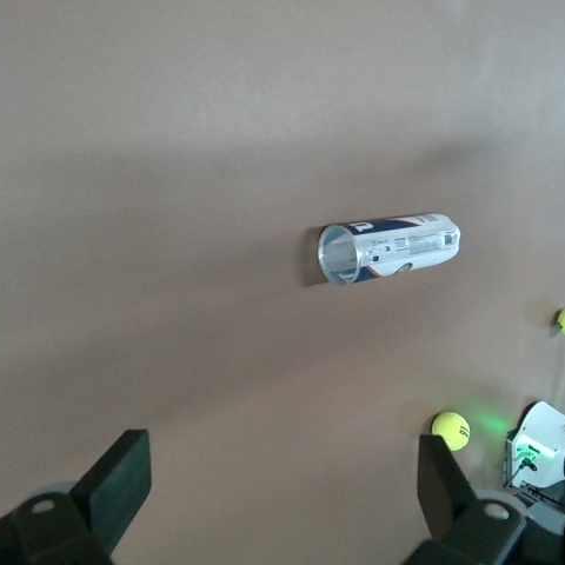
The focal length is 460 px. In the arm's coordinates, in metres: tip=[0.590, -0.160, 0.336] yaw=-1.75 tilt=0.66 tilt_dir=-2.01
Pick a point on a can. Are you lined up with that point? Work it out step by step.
Can: pixel (358, 252)
Going straight down, the gripper lands at: (85, 286)
Gap right in the picture ~ 0.289 m
Gap up in the picture ~ 0.007 m
Picture right, in the arm's axes = (cos(yaw), sin(yaw)) = (cos(-1.75), sin(-1.75)) = (-0.178, -0.984)
Picture up, in the arm's axes = (-sin(yaw), cos(yaw)) = (0.984, -0.178)
Move = gap right * picture right + gap up * picture up = 0.289 * (-0.178, -0.984) + 0.007 * (0.984, -0.178) = (-0.045, -0.286) m
Target = tip + move = (0.590, -0.160) + (-0.045, -0.286) = (0.545, -0.446) m
Distance to move = sqrt((-0.045)**2 + (-0.286)**2) = 0.290 m
Lined up (within 0.02 m)? 0.290 >= 0.02, so no
